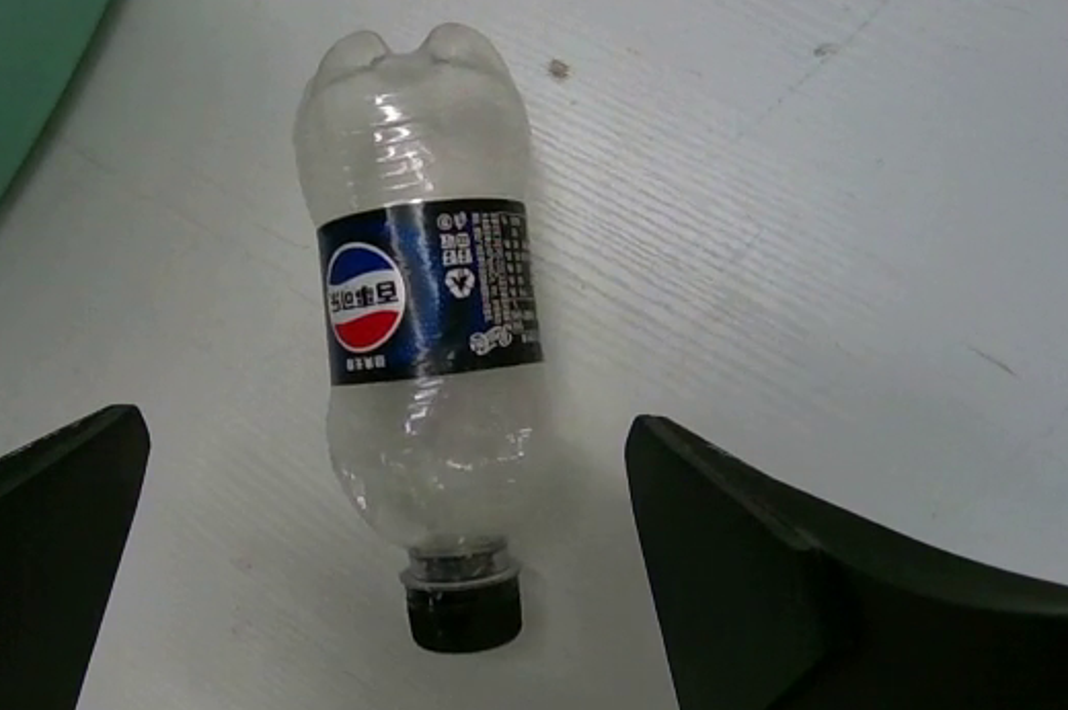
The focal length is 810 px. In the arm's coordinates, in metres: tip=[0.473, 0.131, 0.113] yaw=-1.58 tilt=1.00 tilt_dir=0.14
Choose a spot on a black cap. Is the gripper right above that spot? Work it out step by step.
Black cap: pixel (463, 612)
Where the gripper would land: (433, 433)
Error right in the picture ≈ 0.004 m
Error up in the picture ≈ -0.046 m
Picture right, in the arm's axes = (cos(yaw), sin(yaw)) = (cos(-1.58), sin(-1.58)) = (-0.009, -1.000)
Picture up, in the arm's axes = (-sin(yaw), cos(yaw)) = (1.000, -0.009)
Move = error right · picture right + error up · picture up = 0.004 · (-0.009, -1.000) + (-0.046) · (1.000, -0.009) = (-0.046, -0.004) m
Goal = tip + move = (0.473, 0.131) + (-0.046, -0.004) = (0.427, 0.127) m
Length of the move = √((-0.046)² + (-0.004)²) = 0.046 m
Lined up (within 0.02 m)? 0.046 ≥ 0.02, so no
